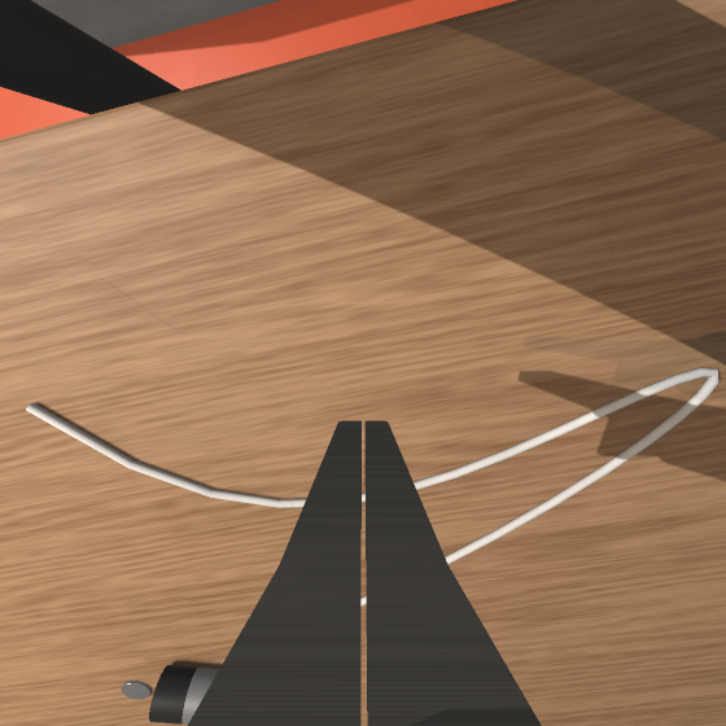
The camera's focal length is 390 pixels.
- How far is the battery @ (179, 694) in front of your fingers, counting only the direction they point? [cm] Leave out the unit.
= 4.7
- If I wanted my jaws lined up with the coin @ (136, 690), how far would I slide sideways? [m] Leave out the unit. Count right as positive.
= -0.185
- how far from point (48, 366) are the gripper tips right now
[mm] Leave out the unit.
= 190
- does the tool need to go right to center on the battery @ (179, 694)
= No.
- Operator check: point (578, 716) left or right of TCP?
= right
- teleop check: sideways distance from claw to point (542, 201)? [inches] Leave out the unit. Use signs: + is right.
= 3.2
